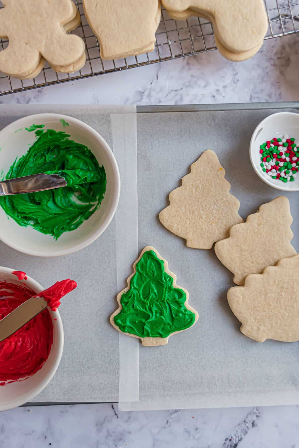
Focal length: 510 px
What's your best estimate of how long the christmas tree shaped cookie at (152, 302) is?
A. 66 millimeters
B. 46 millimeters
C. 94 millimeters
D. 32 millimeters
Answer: C
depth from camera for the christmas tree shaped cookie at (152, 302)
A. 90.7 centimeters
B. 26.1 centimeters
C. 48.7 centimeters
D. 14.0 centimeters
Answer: C
